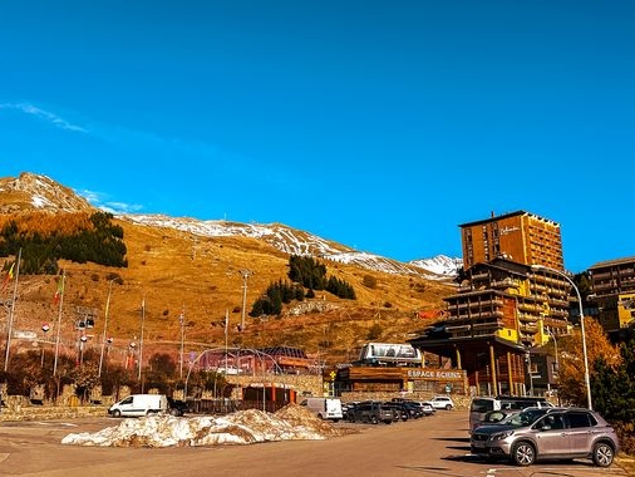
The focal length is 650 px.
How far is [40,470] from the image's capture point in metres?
16.9

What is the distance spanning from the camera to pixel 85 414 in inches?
1903

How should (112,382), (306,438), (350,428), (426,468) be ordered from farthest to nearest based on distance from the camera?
(112,382) > (350,428) > (306,438) > (426,468)

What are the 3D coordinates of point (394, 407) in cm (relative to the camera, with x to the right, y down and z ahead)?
(657, 1471, 5767)

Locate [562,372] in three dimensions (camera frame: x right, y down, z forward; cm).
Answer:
(2075, 1141, 5787)

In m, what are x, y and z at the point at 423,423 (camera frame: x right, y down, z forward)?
(8.13, 14.46, 51.95)

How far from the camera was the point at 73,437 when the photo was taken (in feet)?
91.0

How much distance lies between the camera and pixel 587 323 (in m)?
82.3

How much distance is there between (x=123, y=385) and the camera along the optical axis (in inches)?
2400

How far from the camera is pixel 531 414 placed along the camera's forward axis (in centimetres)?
2342

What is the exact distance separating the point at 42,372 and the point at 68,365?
6509mm

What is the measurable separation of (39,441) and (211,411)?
25555mm

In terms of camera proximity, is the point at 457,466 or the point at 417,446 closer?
the point at 457,466

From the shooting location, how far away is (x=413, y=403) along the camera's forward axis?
2589 inches

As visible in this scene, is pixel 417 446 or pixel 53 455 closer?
pixel 53 455

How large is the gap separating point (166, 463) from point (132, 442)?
898cm

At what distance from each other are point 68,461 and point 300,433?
1755cm

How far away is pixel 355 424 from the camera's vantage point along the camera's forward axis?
51.3m

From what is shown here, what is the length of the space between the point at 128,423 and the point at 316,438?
1106 cm

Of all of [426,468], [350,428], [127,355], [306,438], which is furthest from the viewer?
[127,355]

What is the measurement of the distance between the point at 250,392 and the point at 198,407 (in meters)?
6.57

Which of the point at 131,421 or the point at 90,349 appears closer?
the point at 131,421

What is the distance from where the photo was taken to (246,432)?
104 feet
